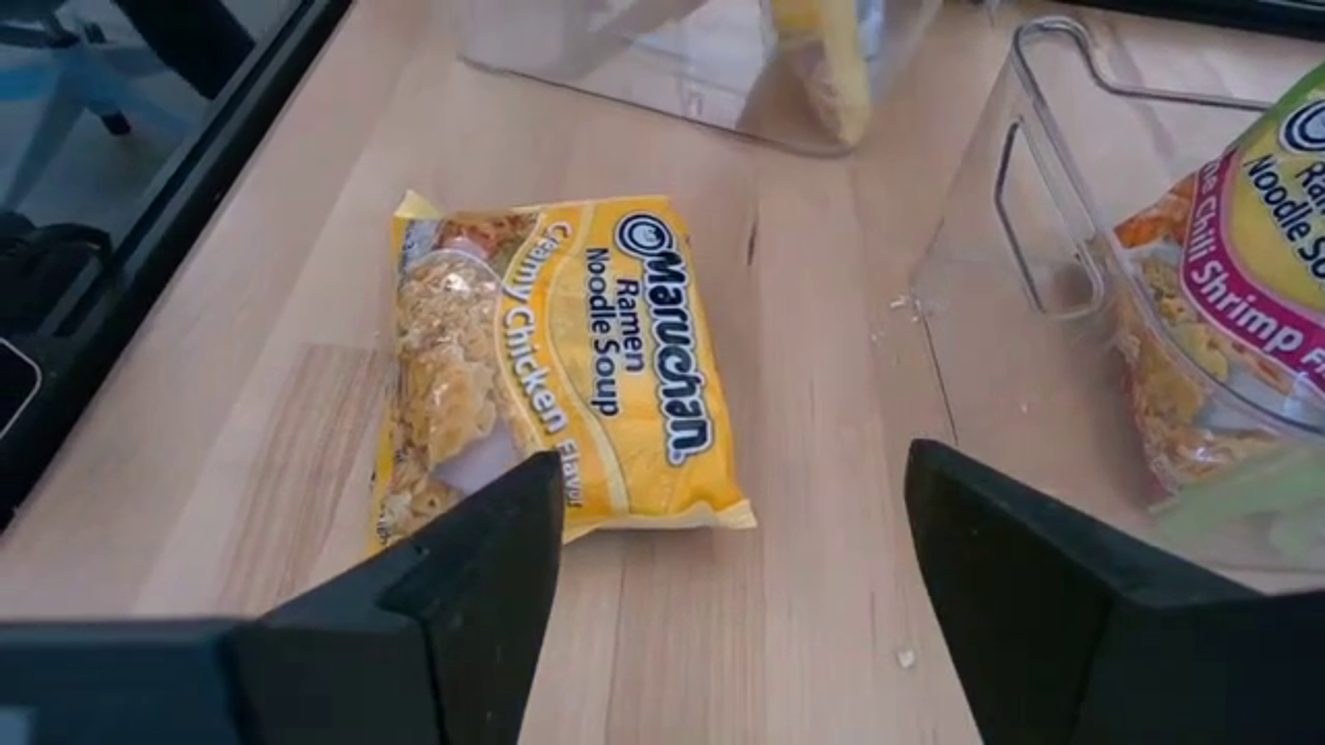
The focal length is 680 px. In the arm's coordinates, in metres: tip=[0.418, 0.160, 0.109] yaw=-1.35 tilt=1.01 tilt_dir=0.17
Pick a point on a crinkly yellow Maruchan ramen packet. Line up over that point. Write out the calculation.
Crinkly yellow Maruchan ramen packet: at (553, 354)
Going straight down, the gripper lands at: (669, 665)
Error right in the picture ≈ -0.040 m
Error up in the picture ≈ 0.080 m
Picture right, in the arm's axes = (cos(yaw), sin(yaw)) = (cos(-1.35), sin(-1.35)) = (0.219, -0.976)
Picture up, in the arm's axes = (-sin(yaw), cos(yaw)) = (0.976, 0.219)
Move = error right × picture right + error up × picture up = -0.040 × (0.219, -0.976) + 0.080 × (0.976, 0.219) = (0.069, 0.057) m
Target = tip + move = (0.418, 0.160) + (0.069, 0.057) = (0.487, 0.217) m
Length of the move = √(0.069² + 0.057²) = 0.089 m
Lined up already (within 0.02 m)? 0.089 ≥ 0.02, so no
